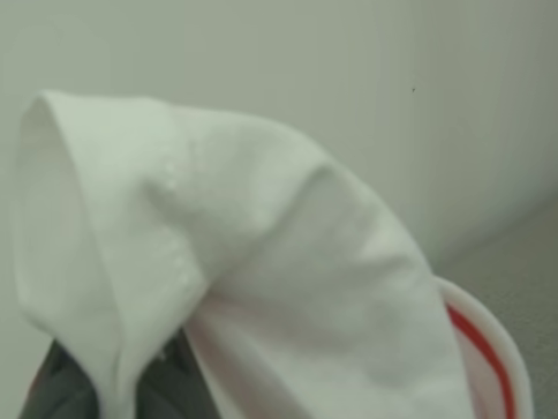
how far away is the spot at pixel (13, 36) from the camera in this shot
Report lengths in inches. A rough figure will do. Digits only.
18
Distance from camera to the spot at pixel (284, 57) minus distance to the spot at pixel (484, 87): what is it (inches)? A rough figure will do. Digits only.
-12
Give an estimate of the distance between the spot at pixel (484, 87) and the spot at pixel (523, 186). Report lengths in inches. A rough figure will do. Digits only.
10
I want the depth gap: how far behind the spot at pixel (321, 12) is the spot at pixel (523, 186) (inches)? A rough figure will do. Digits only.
17
